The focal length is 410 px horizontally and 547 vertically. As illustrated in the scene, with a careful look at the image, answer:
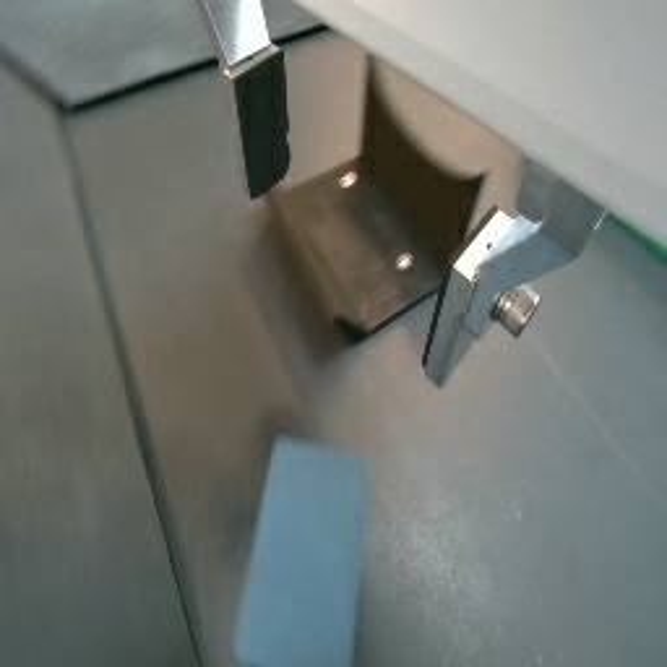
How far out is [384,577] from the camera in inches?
8.29

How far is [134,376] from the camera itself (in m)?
0.259

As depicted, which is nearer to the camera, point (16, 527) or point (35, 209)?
point (16, 527)

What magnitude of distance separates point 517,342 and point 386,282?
0.094 metres

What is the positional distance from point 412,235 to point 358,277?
0.053 metres

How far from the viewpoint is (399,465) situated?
0.238 meters

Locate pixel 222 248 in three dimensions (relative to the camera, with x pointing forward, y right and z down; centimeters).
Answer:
(30.8, -7.8, -4.8)

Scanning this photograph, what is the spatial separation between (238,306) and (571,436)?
0.736 ft

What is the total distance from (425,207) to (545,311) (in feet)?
0.337

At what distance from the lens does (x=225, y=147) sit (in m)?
0.361

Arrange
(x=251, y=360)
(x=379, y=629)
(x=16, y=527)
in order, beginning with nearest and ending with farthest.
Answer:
1. (x=16, y=527)
2. (x=379, y=629)
3. (x=251, y=360)

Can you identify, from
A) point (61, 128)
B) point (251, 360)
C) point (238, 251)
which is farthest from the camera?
point (61, 128)

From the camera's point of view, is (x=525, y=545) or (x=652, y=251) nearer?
(x=525, y=545)

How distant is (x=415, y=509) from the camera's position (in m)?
0.226

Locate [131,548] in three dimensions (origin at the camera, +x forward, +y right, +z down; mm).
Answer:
(191, -92, 77)

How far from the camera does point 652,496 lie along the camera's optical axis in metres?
0.233

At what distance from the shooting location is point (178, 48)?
0.402 meters

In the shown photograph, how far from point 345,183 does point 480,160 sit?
5.09 inches

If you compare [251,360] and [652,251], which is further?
[652,251]

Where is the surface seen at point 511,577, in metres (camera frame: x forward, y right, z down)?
(0.212, 0.098, 0.096)

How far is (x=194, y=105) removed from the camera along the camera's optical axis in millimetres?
387

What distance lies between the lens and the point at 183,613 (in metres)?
0.191

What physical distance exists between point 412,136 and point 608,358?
0.175 meters
